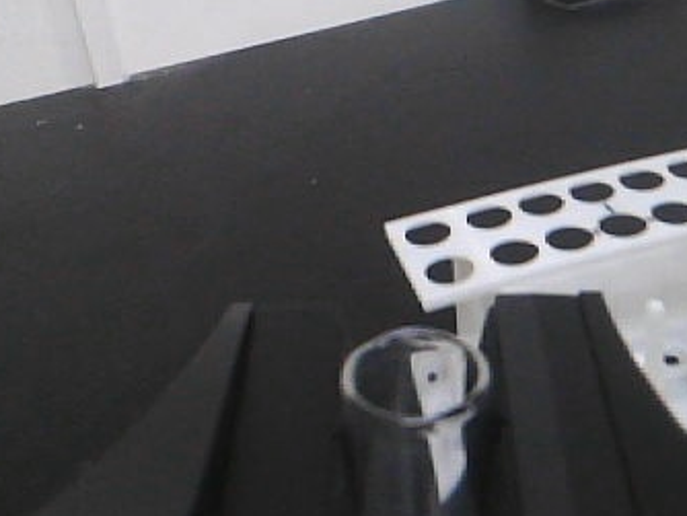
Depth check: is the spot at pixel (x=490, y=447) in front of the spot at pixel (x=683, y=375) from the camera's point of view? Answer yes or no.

yes

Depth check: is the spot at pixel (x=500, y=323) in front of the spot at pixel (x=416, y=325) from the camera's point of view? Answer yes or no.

yes

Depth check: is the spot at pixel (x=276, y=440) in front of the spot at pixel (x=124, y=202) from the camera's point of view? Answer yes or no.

yes

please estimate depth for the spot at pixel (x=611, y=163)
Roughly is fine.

about 72 cm

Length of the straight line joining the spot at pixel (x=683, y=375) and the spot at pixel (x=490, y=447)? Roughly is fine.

about 44 cm

